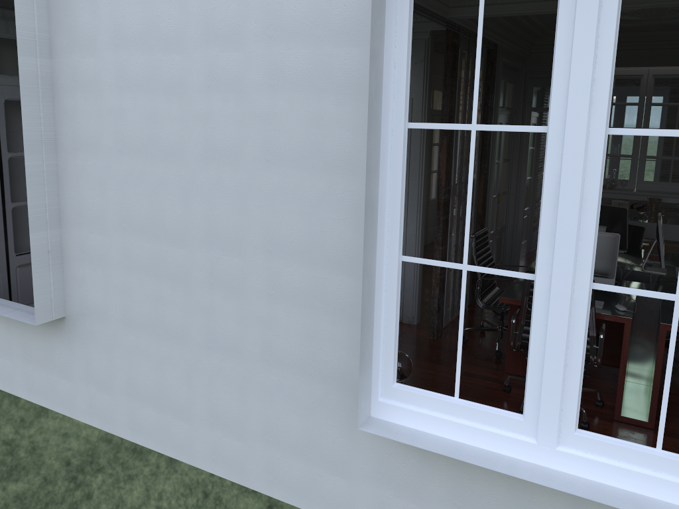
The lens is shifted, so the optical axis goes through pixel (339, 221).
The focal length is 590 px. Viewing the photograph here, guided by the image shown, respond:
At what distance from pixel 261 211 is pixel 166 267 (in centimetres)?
75

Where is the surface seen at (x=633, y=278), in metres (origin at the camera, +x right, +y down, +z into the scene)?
(2.58, 0.50, 5.15)

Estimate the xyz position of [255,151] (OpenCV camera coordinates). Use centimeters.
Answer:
(-41, -34, 285)

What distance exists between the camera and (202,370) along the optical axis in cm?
323

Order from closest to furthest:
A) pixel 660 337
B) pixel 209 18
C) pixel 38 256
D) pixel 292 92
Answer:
pixel 292 92 → pixel 209 18 → pixel 38 256 → pixel 660 337

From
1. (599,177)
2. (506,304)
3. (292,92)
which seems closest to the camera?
(599,177)

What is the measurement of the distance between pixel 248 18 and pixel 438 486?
2317 millimetres

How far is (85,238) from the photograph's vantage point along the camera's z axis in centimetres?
355

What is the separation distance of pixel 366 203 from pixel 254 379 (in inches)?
50.5

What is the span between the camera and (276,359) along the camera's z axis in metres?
2.97

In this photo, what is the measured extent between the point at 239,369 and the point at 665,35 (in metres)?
6.08

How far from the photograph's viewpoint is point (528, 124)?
295 inches

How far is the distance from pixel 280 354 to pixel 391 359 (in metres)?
0.68

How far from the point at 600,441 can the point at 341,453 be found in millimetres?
1229

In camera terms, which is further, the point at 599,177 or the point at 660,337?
the point at 660,337

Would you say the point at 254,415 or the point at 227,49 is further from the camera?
the point at 254,415

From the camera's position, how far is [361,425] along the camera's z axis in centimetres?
250

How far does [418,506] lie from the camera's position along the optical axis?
2688 millimetres

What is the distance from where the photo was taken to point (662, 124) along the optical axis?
23.2 ft

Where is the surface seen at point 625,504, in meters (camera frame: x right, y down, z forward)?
(0.99, 0.98, 2.03)

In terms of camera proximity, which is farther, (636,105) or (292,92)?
(636,105)

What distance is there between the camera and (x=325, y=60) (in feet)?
8.54

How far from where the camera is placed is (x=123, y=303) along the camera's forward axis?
11.4 feet
